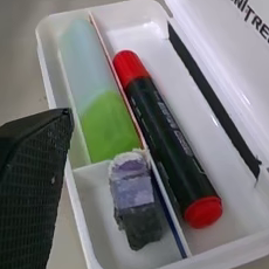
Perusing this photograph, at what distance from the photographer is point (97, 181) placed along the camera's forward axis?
204 mm

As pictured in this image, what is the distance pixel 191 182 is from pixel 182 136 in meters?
0.028

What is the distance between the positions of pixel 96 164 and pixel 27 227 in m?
0.123

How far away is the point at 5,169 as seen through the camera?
0.070 m

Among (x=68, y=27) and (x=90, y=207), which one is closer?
(x=90, y=207)

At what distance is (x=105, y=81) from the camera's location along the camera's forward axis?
0.230m

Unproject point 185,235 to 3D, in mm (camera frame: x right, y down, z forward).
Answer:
(21, 40, 185)

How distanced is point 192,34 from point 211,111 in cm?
4.8

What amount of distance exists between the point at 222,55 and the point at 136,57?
0.159 feet

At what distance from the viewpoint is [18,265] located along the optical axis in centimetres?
7.4

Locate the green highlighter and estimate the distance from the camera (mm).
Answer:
(92, 111), 219 mm

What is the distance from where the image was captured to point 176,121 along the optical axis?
8.98 inches

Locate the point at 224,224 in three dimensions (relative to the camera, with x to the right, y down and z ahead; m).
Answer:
(0.037, 0.036, 0.186)

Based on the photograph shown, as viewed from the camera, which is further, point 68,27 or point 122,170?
point 68,27

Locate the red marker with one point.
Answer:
[164,139]

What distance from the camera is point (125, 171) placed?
19.1 cm

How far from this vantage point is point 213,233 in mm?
184

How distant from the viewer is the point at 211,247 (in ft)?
0.590
